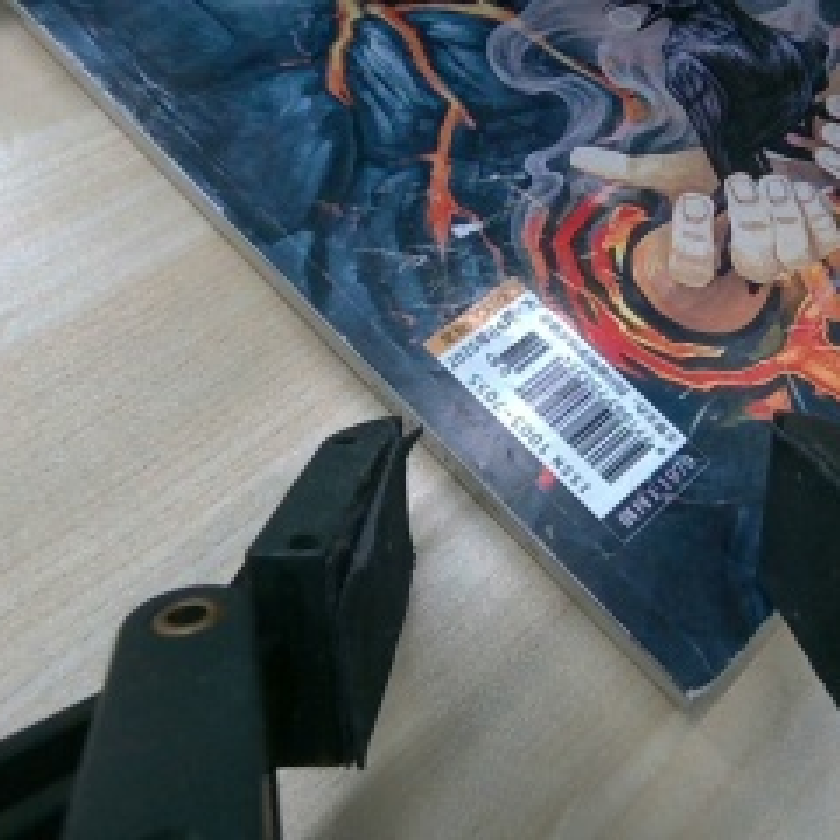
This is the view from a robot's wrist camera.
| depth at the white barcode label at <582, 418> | 4.8 in |
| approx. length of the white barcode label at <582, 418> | 1.6 in |
